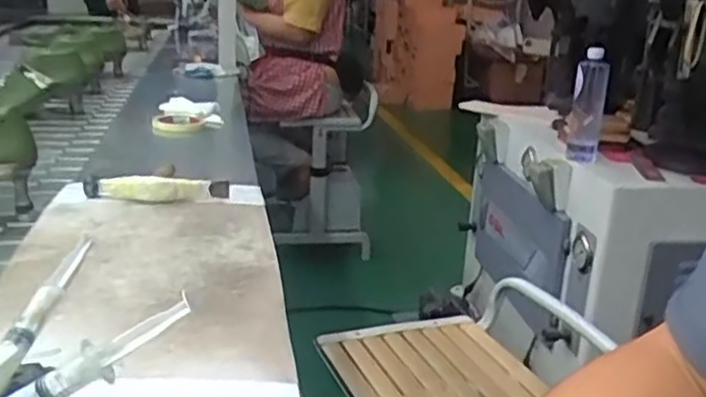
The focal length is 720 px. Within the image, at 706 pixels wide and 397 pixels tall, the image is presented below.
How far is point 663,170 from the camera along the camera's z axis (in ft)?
4.660

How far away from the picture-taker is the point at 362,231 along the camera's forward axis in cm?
271.1

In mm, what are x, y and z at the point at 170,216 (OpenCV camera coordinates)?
(-211, 20, 831)

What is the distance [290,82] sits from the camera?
2.474 metres

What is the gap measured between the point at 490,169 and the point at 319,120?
723 millimetres

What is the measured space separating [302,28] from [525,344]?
1262 millimetres

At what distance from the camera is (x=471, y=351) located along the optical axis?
1.126 m

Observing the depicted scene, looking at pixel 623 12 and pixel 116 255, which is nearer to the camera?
pixel 116 255

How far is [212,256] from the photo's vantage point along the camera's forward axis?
729mm

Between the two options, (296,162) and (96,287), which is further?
(296,162)

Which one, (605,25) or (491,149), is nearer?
(605,25)

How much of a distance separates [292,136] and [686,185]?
1.421 m

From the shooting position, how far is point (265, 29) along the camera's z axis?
2342 mm

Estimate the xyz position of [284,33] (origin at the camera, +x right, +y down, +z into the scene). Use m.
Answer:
(-0.226, -0.542, 2.379)

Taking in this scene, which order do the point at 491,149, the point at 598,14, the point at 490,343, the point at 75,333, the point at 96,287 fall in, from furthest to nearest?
the point at 491,149 → the point at 598,14 → the point at 490,343 → the point at 96,287 → the point at 75,333

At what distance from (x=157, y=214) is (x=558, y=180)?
0.974 meters

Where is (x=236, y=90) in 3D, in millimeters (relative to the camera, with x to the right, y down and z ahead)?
(-329, -306, 2039)

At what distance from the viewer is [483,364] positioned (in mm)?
1097

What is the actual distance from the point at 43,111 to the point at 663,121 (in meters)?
1.395

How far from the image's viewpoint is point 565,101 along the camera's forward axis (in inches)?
74.68

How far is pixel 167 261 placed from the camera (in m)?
0.706

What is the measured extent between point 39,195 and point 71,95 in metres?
0.698

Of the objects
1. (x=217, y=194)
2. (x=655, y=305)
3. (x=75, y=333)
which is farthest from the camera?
(x=655, y=305)
